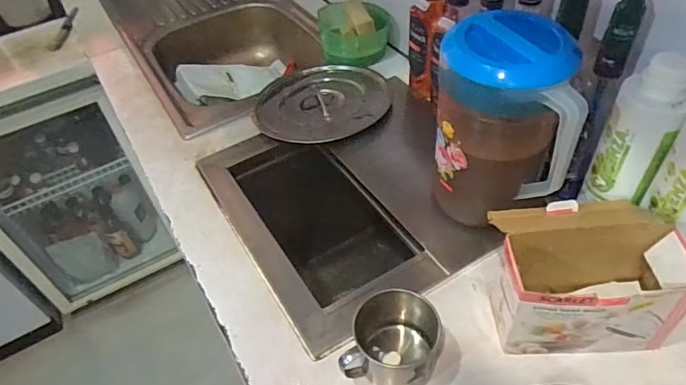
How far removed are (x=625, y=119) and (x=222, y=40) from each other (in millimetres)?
1045

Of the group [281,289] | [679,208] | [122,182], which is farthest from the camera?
[122,182]

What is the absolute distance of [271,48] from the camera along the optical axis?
134.8 centimetres

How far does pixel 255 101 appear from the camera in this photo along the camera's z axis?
96.9cm

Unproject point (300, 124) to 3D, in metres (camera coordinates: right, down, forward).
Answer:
(-0.080, -0.129, 0.907)

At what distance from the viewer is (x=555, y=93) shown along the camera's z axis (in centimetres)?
50.6

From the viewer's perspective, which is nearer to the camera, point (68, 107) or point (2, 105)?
point (2, 105)

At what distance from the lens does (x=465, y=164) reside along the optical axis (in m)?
0.620

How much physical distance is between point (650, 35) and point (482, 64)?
21.4 centimetres

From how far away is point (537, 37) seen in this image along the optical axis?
0.550m

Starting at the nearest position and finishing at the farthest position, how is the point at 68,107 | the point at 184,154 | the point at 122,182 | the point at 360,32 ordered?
1. the point at 184,154
2. the point at 360,32
3. the point at 68,107
4. the point at 122,182

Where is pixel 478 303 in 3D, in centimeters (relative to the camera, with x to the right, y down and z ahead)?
(17.7, 14.5, 62.6)

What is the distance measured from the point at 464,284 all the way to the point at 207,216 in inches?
16.16

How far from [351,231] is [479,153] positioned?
1.698 feet

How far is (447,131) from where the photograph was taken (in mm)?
615

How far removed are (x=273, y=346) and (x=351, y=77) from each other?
1.890 ft

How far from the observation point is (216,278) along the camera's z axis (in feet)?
2.241

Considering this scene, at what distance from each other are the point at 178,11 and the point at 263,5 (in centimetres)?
24.3

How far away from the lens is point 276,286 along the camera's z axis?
2.174 ft

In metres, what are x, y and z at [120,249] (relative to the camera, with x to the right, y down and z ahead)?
(-0.809, 0.208, 1.746)

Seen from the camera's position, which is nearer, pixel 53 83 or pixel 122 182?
pixel 53 83

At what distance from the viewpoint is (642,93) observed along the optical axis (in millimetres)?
539
